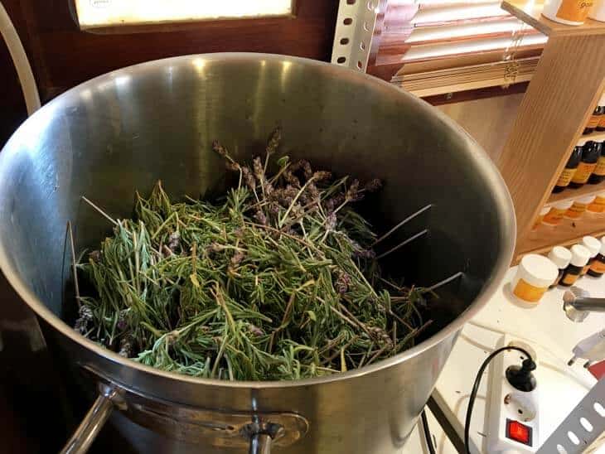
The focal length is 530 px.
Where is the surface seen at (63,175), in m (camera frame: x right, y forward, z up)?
(-0.27, 0.61, 0.06)

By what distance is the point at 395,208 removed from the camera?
0.74 m

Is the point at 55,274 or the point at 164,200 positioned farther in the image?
the point at 164,200

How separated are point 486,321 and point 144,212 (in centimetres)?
61

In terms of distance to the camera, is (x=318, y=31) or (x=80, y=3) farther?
(x=318, y=31)

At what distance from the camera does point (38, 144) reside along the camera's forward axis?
56 centimetres

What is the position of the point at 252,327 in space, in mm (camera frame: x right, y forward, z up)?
(-52, 549, -103)

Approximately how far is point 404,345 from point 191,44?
486 millimetres

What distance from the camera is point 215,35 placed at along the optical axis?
2.43 ft

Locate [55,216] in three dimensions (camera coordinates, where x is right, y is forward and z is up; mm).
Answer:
(-281, 608, 12)

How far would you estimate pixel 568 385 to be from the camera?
32.5 inches

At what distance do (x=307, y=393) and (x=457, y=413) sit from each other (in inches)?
19.4

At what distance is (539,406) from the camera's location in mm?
773

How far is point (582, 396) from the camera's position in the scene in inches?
31.9

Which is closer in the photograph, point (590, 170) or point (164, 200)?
point (164, 200)

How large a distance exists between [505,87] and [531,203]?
233 millimetres

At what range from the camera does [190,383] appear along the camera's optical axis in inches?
14.2

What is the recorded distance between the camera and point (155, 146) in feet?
2.32

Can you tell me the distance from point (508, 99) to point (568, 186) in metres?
0.22

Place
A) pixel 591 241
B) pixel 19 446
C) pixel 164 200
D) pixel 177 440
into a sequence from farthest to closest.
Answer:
1. pixel 591 241
2. pixel 164 200
3. pixel 19 446
4. pixel 177 440

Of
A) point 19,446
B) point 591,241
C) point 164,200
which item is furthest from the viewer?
point 591,241

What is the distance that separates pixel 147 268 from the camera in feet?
2.03

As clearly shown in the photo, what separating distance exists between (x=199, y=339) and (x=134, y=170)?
27 cm
